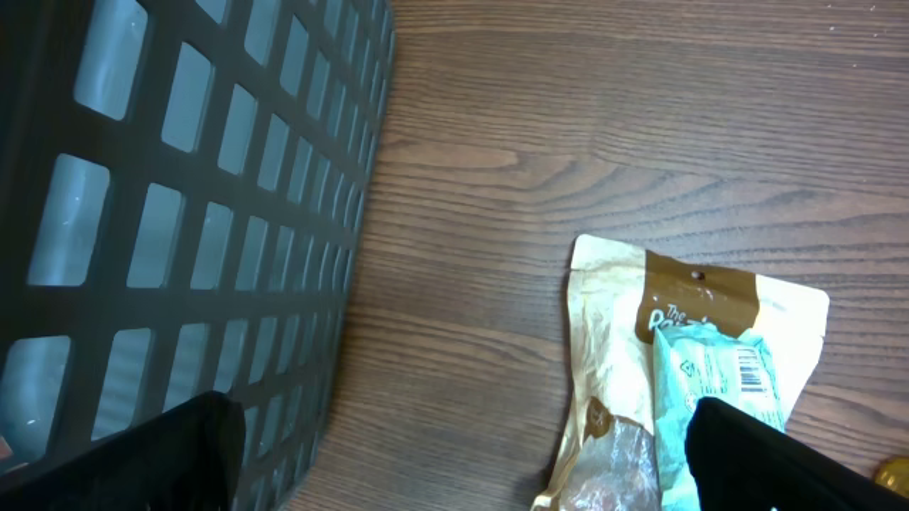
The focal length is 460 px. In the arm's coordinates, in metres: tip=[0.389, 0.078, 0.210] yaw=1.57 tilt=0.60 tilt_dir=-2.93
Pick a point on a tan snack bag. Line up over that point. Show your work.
Tan snack bag: pixel (639, 291)
Going straight down, the gripper lands at: (499, 348)
Error right in the image ≈ 0.084 m
Error up in the image ≈ 0.036 m
Image right, in the arm's axes = (cos(yaw), sin(yaw)) = (cos(1.57), sin(1.57)) = (0.001, 1.000)
Image up, in the arm's axes = (-sin(yaw), cos(yaw)) = (-1.000, 0.001)
Move = error right * image right + error up * image up = 0.084 * (0.001, 1.000) + 0.036 * (-1.000, 0.001) = (-0.036, 0.084) m
Target = tip + move = (0.389, 0.078) + (-0.036, 0.084) = (0.353, 0.162) m
Length of the move = sqrt((-0.036)^2 + 0.084^2) = 0.091 m
Lined up before moving (within 0.02 m)? 0.091 >= 0.02, so no
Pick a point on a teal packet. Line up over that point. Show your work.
Teal packet: pixel (712, 364)
Going straight down, the gripper lands at: (499, 348)
Error right in the image ≈ 0.116 m
Error up in the image ≈ -0.004 m
Image right, in the arm's axes = (cos(yaw), sin(yaw)) = (cos(1.57), sin(1.57)) = (0.001, 1.000)
Image up, in the arm's axes = (-sin(yaw), cos(yaw)) = (-1.000, 0.001)
Move = error right * image right + error up * image up = 0.116 * (0.001, 1.000) + (-0.004) * (-1.000, 0.001) = (0.004, 0.116) m
Target = tip + move = (0.389, 0.078) + (0.004, 0.116) = (0.393, 0.194) m
Length of the move = sqrt(0.004^2 + 0.116^2) = 0.116 m
Lined up before moving (within 0.02 m)? 0.116 >= 0.02, so no
